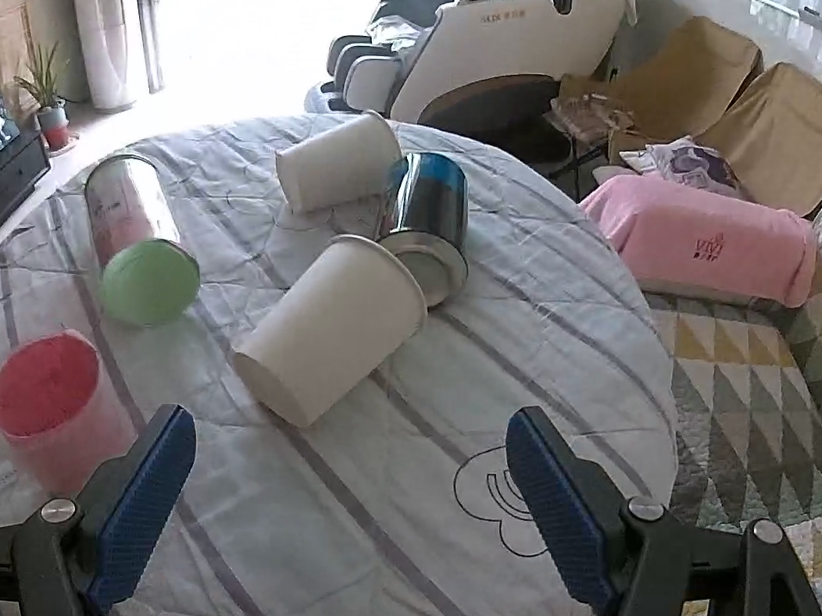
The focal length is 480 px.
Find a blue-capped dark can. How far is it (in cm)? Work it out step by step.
Location: (424, 213)
Opposite edges: (376, 229), (466, 229)
Size in pixels = 466 - 376 = 90 px
Physical size ~ 5.8 cm
Distance = focal length * physical size / size in pixels = 480 * 5.8 / 90 = 30.9 cm
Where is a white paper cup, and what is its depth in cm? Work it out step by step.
Location: (359, 304)
Opposite edges: (287, 293), (373, 370)
Size in pixels = sqrt((373 - 287)**2 + (370 - 293)**2) = 115 px
Physical size ~ 5.9 cm
Distance = focal length * physical size / size in pixels = 480 * 5.9 / 115 = 24.6 cm
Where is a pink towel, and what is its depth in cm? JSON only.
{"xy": [684, 237], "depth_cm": 74.1}
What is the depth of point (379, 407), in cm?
25.9
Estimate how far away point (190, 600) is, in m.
0.17
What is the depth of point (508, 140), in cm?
185.3
